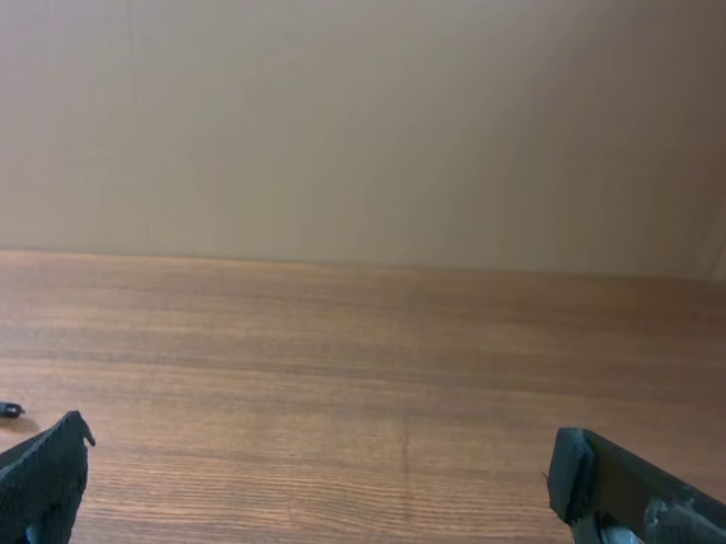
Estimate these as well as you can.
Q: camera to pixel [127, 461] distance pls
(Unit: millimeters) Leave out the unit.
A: 315
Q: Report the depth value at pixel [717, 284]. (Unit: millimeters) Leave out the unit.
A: 662
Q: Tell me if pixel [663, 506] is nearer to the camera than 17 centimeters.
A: Yes.
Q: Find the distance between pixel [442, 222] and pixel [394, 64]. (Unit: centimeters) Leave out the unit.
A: 20
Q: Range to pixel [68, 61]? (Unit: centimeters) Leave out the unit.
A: 51
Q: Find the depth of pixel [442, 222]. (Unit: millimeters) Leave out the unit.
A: 619
